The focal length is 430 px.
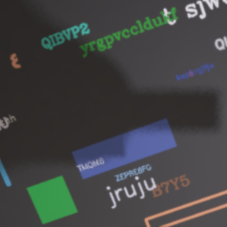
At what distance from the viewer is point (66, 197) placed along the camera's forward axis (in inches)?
8.51

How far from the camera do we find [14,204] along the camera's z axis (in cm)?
22.1

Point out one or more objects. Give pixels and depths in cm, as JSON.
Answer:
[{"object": "book", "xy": [109, 105], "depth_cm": 20.6}]

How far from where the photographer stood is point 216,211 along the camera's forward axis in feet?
0.671

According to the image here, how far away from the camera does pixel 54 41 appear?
0.206 m

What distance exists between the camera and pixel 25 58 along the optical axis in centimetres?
21.0

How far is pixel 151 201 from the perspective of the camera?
8.24 inches

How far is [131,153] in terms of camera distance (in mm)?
208
